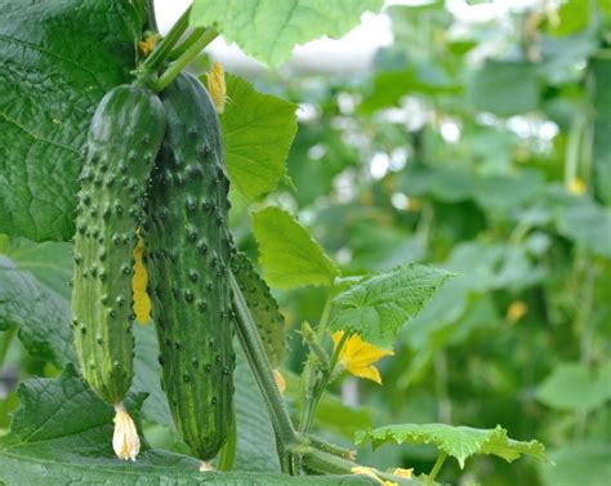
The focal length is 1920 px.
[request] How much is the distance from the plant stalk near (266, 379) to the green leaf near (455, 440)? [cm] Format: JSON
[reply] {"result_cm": 7.3}
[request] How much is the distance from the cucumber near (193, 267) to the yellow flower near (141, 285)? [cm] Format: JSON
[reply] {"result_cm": 4.9}
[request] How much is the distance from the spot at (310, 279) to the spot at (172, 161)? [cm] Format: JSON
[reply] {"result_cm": 11.1}
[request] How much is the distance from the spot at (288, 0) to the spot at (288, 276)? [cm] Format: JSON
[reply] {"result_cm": 17.6}
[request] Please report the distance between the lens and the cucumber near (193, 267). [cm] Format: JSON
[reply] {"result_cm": 65.0}
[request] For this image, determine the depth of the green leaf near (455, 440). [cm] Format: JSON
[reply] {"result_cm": 64.0}
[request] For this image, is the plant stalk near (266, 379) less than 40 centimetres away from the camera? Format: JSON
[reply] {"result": false}
